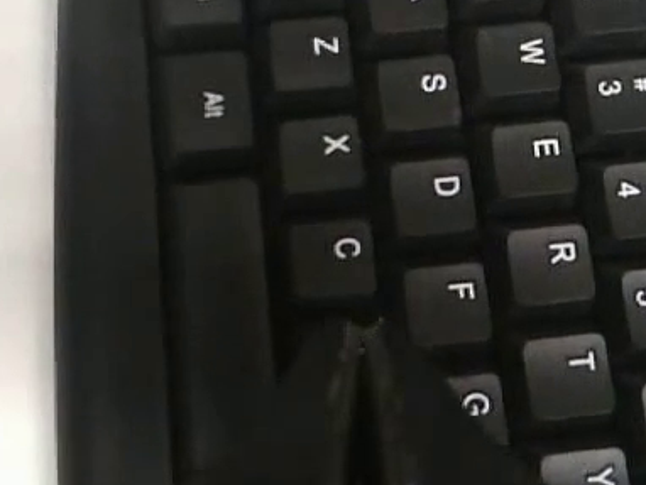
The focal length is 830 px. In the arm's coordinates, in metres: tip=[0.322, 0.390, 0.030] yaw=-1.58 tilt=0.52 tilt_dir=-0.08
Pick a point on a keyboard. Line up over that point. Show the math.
Keyboard: pixel (462, 81)
Where the gripper would land: (351, 410)
Offset right in the image ≈ 0.019 m
Offset up in the image ≈ 0.060 m
Image right, in the arm's axes = (cos(yaw), sin(yaw)) = (cos(-1.58), sin(-1.58)) = (-0.009, -1.000)
Image up, in the arm's axes = (-sin(yaw), cos(yaw)) = (1.000, -0.009)
Move = offset right × image right + offset up × image up = 0.019 × (-0.009, -1.000) + 0.060 × (1.000, -0.009) = (0.060, -0.020) m
New position = tip + move = (0.322, 0.390) + (0.060, -0.020) = (0.382, 0.370) m
Distance to move = √(0.060² + (-0.020)²) = 0.063 m
Lined up before the move (within 0.02 m)? 0.063 ≥ 0.02, so no
